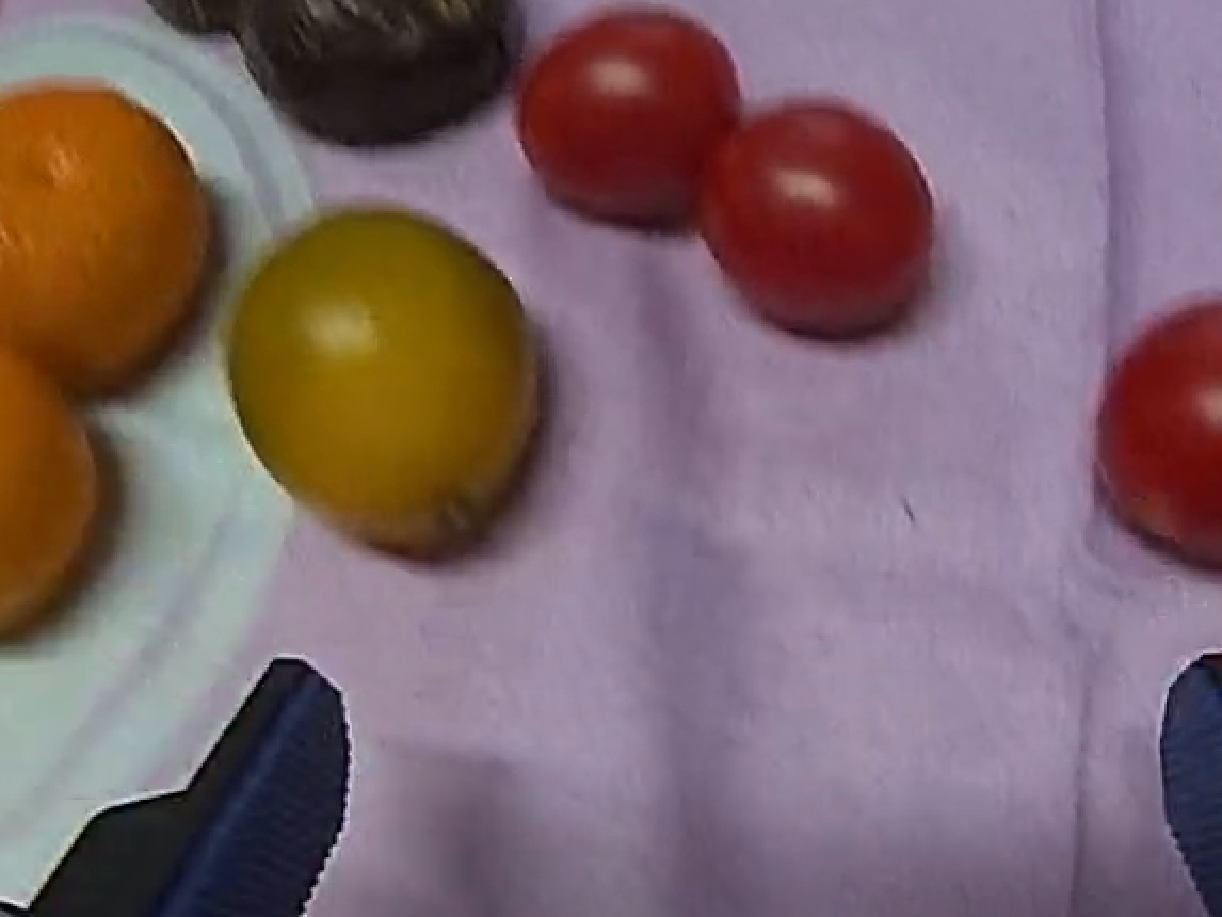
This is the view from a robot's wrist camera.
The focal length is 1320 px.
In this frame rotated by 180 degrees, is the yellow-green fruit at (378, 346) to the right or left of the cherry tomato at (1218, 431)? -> right
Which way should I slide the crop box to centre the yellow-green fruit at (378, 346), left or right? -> left
